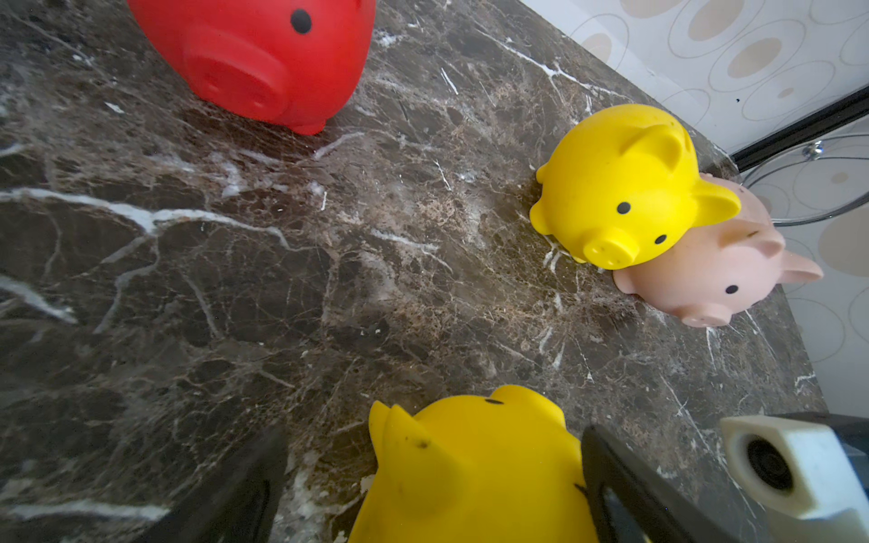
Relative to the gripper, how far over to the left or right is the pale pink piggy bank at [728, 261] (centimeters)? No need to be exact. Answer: For the pale pink piggy bank at [728, 261]: 22 cm to the right.
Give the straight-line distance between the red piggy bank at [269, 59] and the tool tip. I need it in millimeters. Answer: roughly 147 mm
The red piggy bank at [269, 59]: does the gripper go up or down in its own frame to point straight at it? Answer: In the gripper's own frame, pointing straight at the red piggy bank at [269, 59] requires the gripper to move up.
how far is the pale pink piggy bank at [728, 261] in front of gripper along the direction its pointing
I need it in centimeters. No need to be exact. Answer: The pale pink piggy bank at [728, 261] is 14 cm ahead.
